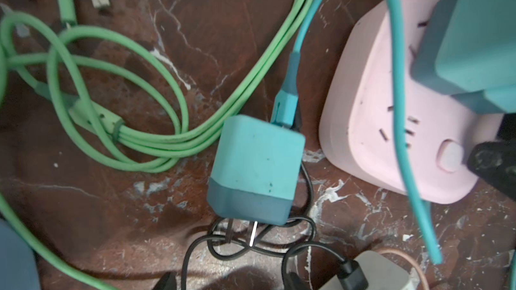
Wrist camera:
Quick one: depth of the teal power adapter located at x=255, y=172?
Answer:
Roughly 106 millimeters
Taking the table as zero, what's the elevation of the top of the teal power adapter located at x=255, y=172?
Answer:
Roughly 27 millimeters
